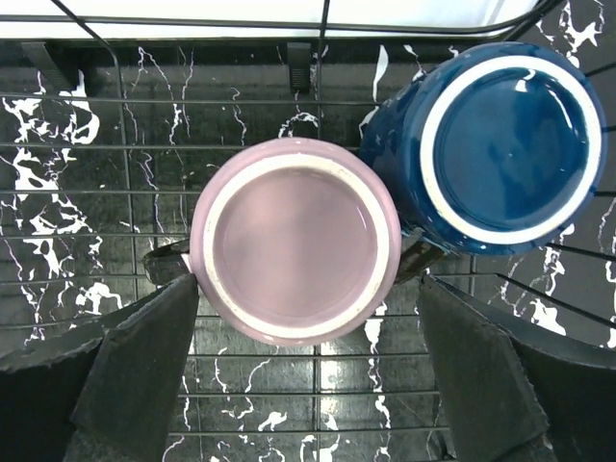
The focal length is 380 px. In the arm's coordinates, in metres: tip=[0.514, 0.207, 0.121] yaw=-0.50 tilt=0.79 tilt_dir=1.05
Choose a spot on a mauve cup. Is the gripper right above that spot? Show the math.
Mauve cup: at (292, 249)
Going straight down, the gripper lands at: (307, 284)
Gap right in the image ≈ -0.005 m
Gap up in the image ≈ 0.015 m
Image right, in the arm's axes = (cos(yaw), sin(yaw)) = (cos(-0.50), sin(-0.50)) = (0.878, -0.479)
Image up, in the arm's axes = (-sin(yaw), cos(yaw)) = (0.479, 0.878)
Move = gap right * image right + gap up * image up = -0.005 * (0.878, -0.479) + 0.015 * (0.479, 0.878) = (0.003, 0.016) m
Goal = tip + move = (0.514, 0.207) + (0.003, 0.016) = (0.517, 0.223) m
Distance to move = sqrt(0.003^2 + 0.016^2) = 0.016 m
Lined up (within 0.02 m)? 0.016 < 0.02, so yes
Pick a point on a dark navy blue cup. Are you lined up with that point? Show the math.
Dark navy blue cup: at (486, 151)
Going straight down, the gripper lands at: (307, 284)
Gap right in the image ≈ 0.069 m
Gap up in the image ≈ 0.051 m
Image right, in the arm's axes = (cos(yaw), sin(yaw)) = (cos(-0.50), sin(-0.50)) = (0.878, -0.479)
Image up, in the arm's axes = (-sin(yaw), cos(yaw)) = (0.479, 0.878)
Move = gap right * image right + gap up * image up = 0.069 * (0.878, -0.479) + 0.051 * (0.479, 0.878) = (0.085, 0.012) m
Goal = tip + move = (0.514, 0.207) + (0.085, 0.012) = (0.599, 0.219) m
Distance to move = sqrt(0.085^2 + 0.012^2) = 0.086 m
Lined up (within 0.02 m)? 0.086 >= 0.02, so no
